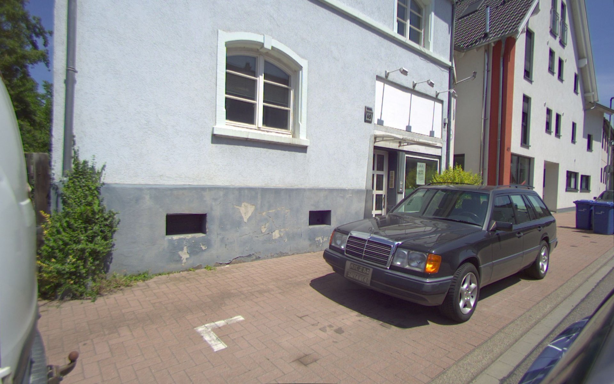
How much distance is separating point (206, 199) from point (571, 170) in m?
23.1

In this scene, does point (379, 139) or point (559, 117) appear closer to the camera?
point (379, 139)

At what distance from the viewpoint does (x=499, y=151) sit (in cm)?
1286

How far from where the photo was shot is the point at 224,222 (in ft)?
16.7

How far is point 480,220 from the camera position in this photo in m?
4.14

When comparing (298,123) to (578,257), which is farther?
(578,257)

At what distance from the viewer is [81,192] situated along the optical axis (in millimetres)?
3872

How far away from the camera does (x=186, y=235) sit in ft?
15.5

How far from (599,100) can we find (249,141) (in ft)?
101

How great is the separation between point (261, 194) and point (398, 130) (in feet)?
14.1

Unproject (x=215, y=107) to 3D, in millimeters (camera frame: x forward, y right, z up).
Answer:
(5038, -1382, 1232)

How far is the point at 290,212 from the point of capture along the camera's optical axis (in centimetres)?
592

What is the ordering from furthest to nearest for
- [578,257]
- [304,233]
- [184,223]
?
[578,257], [304,233], [184,223]

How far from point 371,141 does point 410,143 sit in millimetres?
1211

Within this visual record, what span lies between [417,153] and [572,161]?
644 inches

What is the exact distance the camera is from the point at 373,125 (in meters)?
7.40

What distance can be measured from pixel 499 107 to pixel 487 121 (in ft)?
2.19

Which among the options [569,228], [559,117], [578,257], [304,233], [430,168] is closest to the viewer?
[304,233]

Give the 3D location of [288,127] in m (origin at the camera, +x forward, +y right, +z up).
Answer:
(6.19, -0.27, 1.15)

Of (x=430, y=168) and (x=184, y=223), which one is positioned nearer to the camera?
(x=184, y=223)

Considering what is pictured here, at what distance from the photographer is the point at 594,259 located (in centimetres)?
665

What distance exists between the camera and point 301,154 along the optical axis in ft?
20.1

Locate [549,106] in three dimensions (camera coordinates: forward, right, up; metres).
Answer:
(16.05, 12.47, 3.96)
